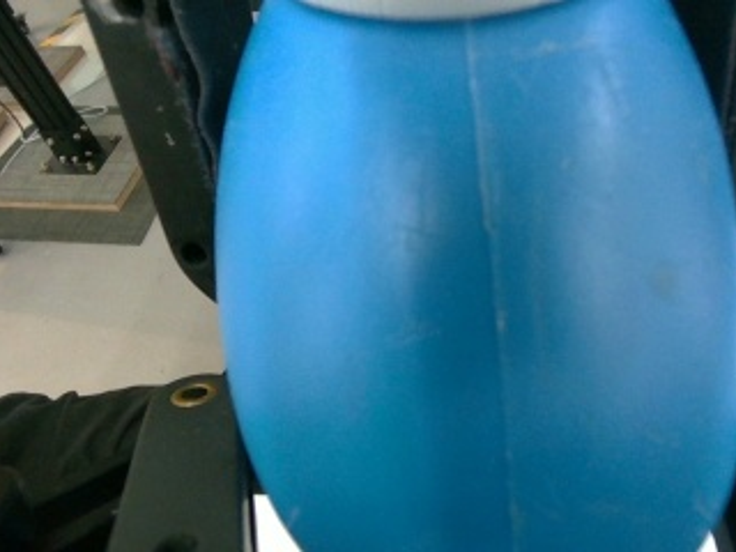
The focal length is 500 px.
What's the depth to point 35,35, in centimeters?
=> 212.0
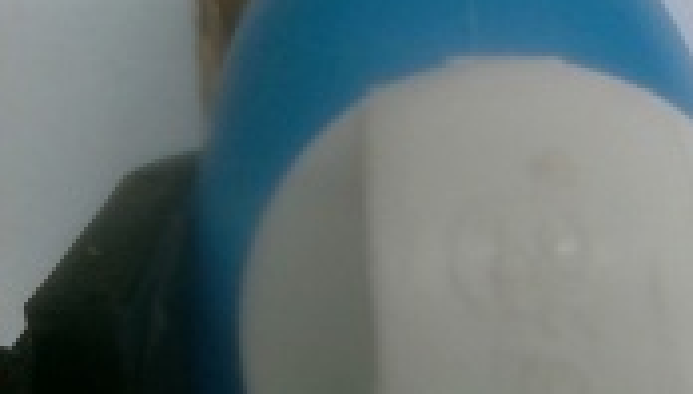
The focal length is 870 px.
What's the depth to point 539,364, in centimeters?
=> 5.7
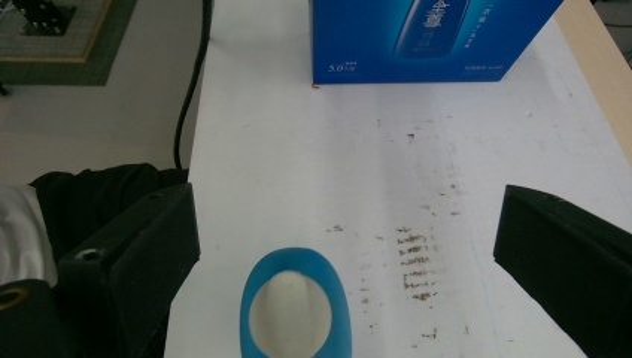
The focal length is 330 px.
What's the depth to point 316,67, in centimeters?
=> 38.8
